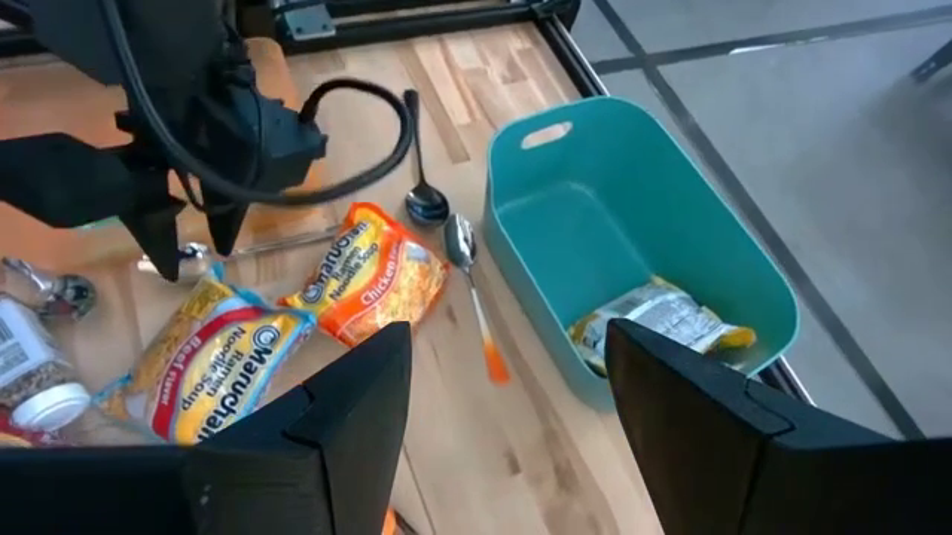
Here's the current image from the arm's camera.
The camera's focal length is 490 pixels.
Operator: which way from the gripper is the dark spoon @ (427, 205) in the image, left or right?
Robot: left
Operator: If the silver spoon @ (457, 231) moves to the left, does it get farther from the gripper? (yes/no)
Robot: yes
